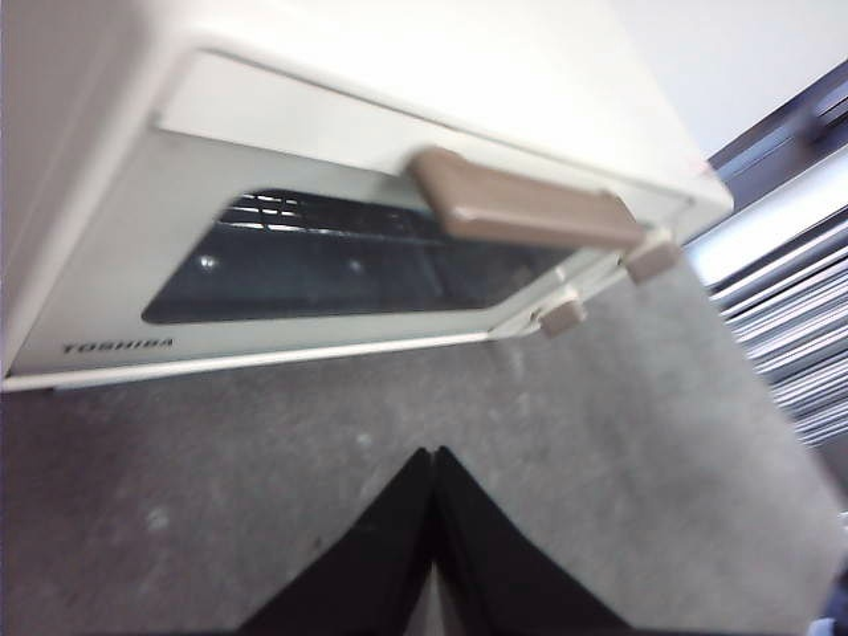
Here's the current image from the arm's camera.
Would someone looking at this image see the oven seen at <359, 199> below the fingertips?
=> No.
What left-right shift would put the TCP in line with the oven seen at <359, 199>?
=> Left by 2.6 centimeters.
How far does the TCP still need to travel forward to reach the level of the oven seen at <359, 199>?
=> 9.8 centimeters.
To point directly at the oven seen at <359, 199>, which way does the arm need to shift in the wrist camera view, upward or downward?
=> Up.
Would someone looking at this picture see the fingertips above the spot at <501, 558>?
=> Yes.
